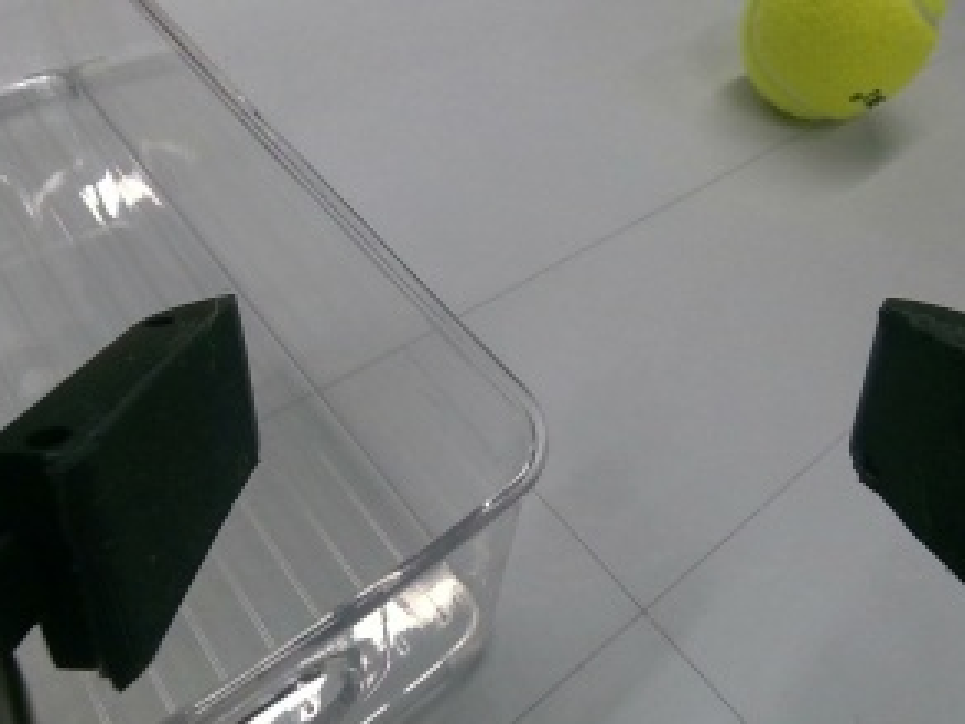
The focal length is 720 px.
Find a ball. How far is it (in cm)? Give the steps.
Location: (837, 57)
Opposite edges: (745, 61), (926, 61)
Size in the image = 926 − 745 = 181 px
Actual size ≈ 5.9 cm
Distance = focal length × actual size ÷ size in the image = 720 × 5.9 ÷ 181 = 23.5 cm
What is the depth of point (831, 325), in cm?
20.7
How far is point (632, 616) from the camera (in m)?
0.15
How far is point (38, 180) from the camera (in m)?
0.21
